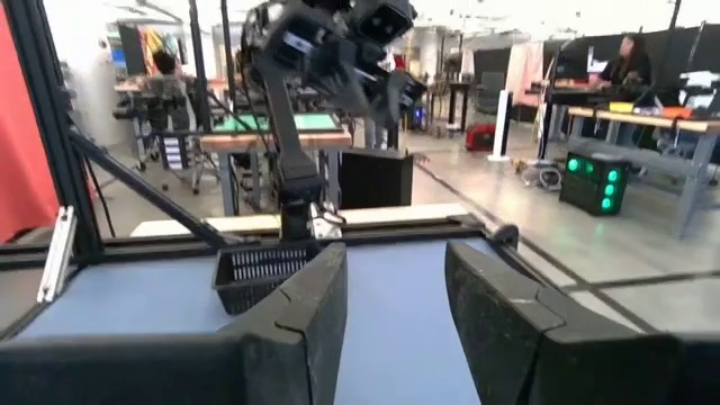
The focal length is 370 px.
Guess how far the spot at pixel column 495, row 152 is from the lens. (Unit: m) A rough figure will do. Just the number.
4.9

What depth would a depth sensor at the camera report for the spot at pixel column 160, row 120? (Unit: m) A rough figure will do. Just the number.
1.9

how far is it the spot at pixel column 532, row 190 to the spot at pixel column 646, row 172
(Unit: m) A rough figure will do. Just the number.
1.3

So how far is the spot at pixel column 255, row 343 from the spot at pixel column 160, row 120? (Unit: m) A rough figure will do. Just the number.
2.2

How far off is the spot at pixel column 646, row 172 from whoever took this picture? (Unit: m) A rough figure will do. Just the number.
3.9

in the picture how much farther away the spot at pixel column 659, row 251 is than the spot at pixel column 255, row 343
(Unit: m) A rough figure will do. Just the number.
2.5

